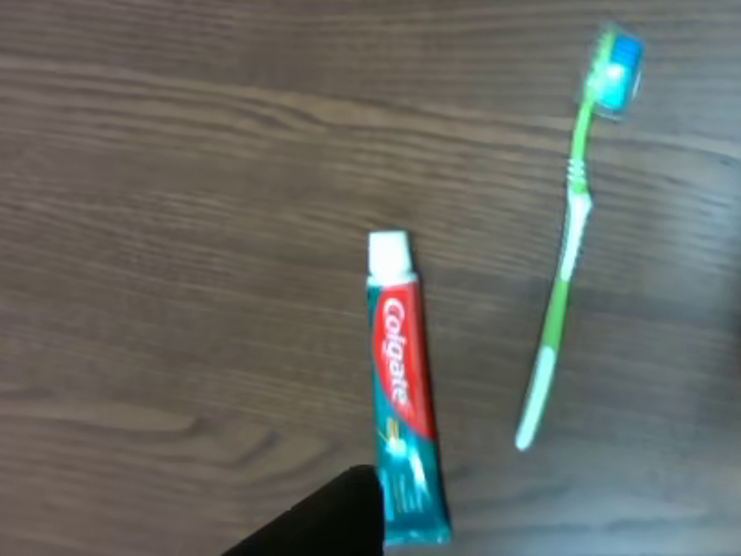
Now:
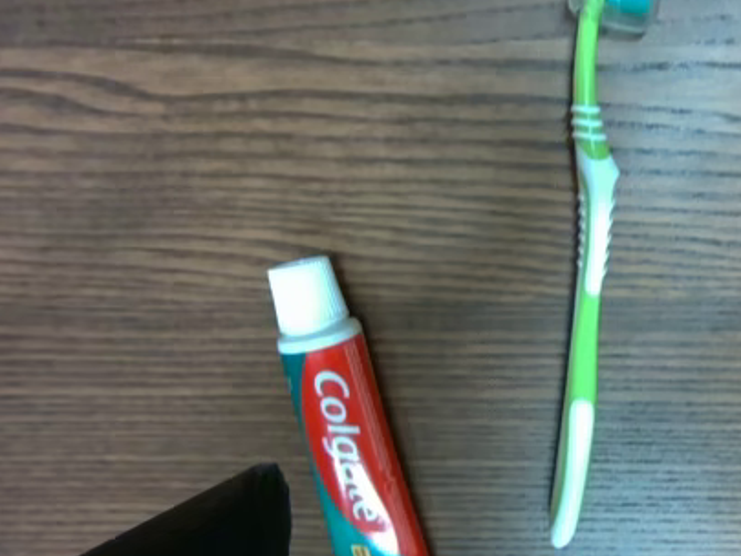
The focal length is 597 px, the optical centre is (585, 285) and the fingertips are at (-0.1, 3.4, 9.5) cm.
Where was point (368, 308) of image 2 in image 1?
[425, 268]
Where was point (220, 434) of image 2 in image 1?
[319, 337]
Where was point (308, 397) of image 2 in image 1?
[379, 313]
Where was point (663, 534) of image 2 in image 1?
[594, 459]
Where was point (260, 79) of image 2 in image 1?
[385, 120]
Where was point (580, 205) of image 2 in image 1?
[564, 222]
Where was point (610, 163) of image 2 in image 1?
[587, 198]
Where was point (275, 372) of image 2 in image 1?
[360, 300]
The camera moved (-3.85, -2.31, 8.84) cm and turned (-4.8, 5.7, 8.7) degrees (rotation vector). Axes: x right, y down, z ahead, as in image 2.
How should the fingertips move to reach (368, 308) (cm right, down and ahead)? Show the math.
In image 1: (425, 268)
Lens distortion: small
Without the rotation = (425, 268) rotated by (4.8, -5.7, -8.7) degrees = (354, 246)
Disparity in y = 246 − 308 = -62 px
Pixels from centre = 246 − 285 = -39 px
Depth = (focal length × move down − pixels from centre × move ahead) ÷ disparity = (597 × (-2.31) − (-39) × 8.84) ÷ (-62) = (-1379.07 − (-344.76)) ÷ (-62) = -1034.31 ÷ (-62) = 16.7 cm
Right of the camera = (x − centre x) × depth ÷ focal length = (368 − 585) × 16.7 ÷ 597 = -6.1 cm
Down from the camera = (y − centre y) × depth ÷ focal length = (308 − 285) × 16.7 ÷ 597 = 0.6 cm
Offset = (right, down, depth) − fingertips = (-6.1, 0.6, 16.7) − (-0.1, 3.4, 9.5) = (-6.0, -2.8, 7.2) cm
Is that point where the fingertips would close? no
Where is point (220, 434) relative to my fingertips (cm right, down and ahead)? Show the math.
In image 1: (319, 337)
Lens distortion: small
Without the rotation = (319, 337) rotated by (4.8, -5.7, -8.7) degrees = (254, 334)
Disparity in y = 334 − 434 = -100 px
Pixels from centre = 334 − 285 = 49 px
Depth = (focal length × move down − pixels from centre × move ahead) ÷ disparity = (597 × (-2.31) − 49 × 8.84) ÷ (-100) = (-1379.07 − 433.16) ÷ (-100) = -1812.23 ÷ (-100) = 18.1 cm
Right of the camera ≈ -11.2 cm
Down from the camera ≈ 4.6 cm
Offset = (right, down, depth) − fingertips = (-11.2, 4.6, 18.1) − (-0.1, 3.4, 9.5) = (-11.1, 1.2, 8.6) cm
Is that point where the fingertips would close? no
